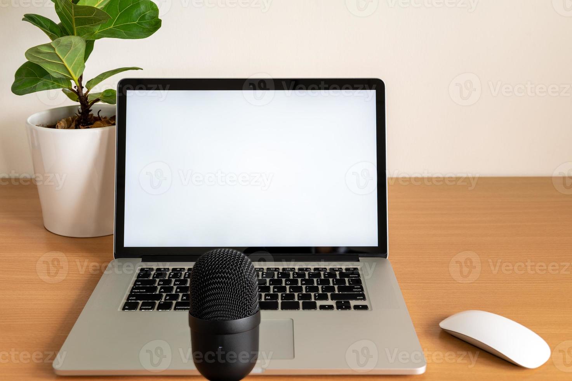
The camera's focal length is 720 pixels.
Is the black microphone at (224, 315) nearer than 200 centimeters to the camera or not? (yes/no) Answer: yes
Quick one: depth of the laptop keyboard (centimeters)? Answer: 83.2 centimeters
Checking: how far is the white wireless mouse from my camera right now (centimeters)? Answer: 73.1 centimeters
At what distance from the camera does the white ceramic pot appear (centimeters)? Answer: 97.3 centimeters
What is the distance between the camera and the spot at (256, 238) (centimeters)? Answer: 93.6 centimeters
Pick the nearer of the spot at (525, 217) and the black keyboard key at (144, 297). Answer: the black keyboard key at (144, 297)
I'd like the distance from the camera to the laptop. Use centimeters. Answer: 94.9 centimeters
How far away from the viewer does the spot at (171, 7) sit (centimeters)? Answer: 116.0 centimeters
